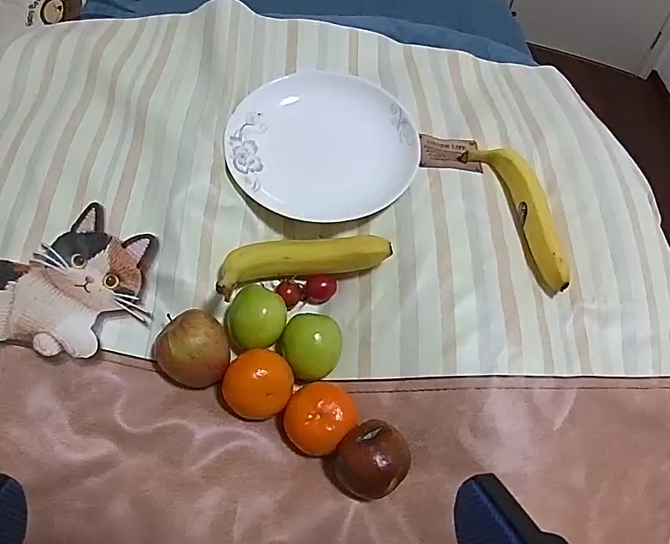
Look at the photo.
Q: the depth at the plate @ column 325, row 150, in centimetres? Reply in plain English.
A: Maybe 56.4 cm.
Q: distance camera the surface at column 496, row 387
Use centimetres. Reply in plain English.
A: About 45.1 cm.
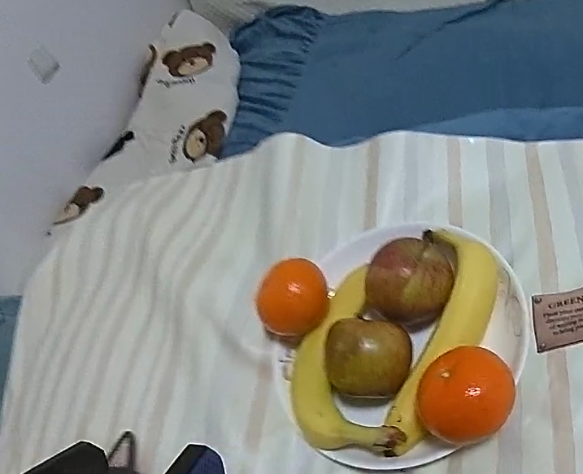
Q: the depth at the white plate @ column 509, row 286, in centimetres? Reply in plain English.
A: Maybe 35.6 cm.
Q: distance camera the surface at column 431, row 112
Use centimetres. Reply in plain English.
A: About 110.8 cm.
